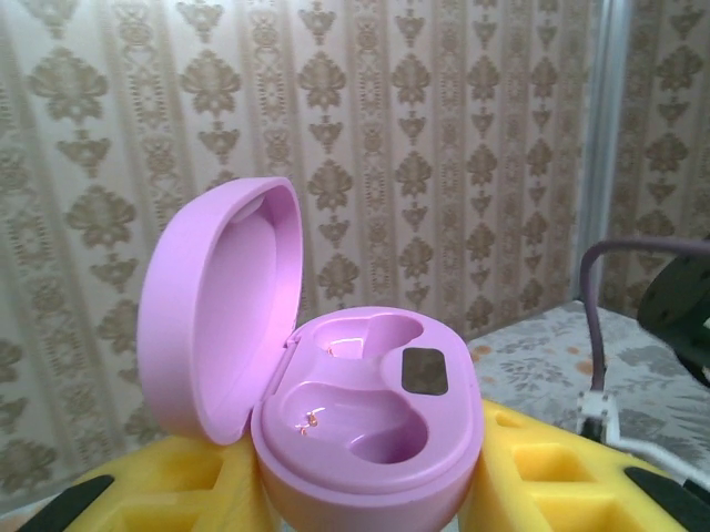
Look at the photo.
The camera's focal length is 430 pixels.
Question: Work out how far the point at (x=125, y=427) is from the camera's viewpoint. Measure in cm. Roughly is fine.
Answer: 55 centimetres

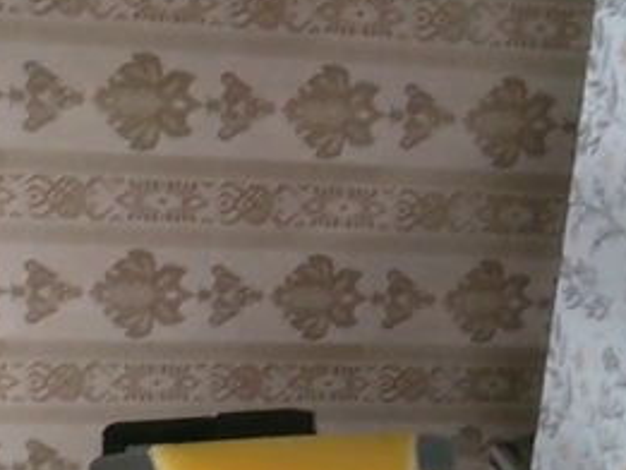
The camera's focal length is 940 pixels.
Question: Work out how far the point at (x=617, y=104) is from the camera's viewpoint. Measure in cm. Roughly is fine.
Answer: 59 centimetres

